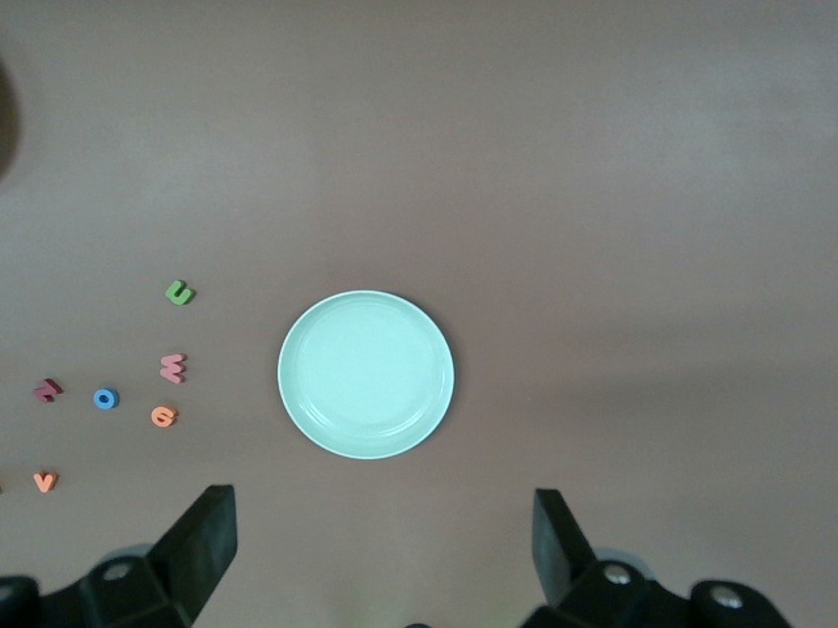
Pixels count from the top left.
Projected onto the approach axis, the distance from the fingertips to the blue plate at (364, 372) comes to 16.8 inches.
The left/right gap between the gripper fingers and the blue plate measures 2.1 inches to the left.
